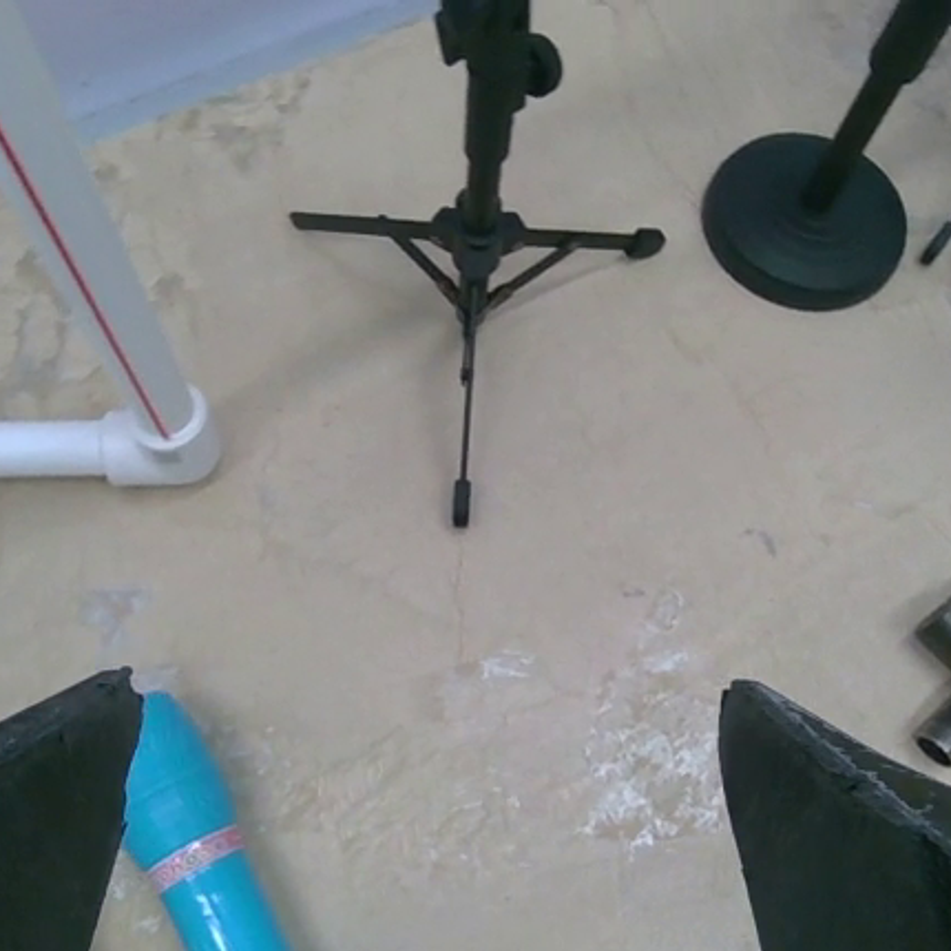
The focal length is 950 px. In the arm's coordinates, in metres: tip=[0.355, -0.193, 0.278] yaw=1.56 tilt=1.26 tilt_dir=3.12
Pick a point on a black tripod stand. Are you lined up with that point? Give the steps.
Black tripod stand: at (516, 67)
Where the gripper would land if lowered straight down: (429, 857)
Error right in the image: about 0.025 m
Error up in the image: about 0.245 m
Image right, in the arm's axes = (cos(yaw), sin(yaw)) = (cos(1.56), sin(1.56)) = (0.011, 1.000)
Image up, in the arm's axes = (-sin(yaw), cos(yaw)) = (-1.000, 0.011)
Move = error right * image right + error up * image up = 0.025 * (0.011, 1.000) + 0.245 * (-1.000, 0.011) = (-0.245, 0.028) m
Target = tip + move = (0.355, -0.193) + (-0.245, 0.028) = (0.110, -0.165) m
Length of the move = sqrt((-0.245)^2 + 0.028^2) = 0.247 m
Lined up (within 0.02 m)? 0.247 >= 0.02, so no
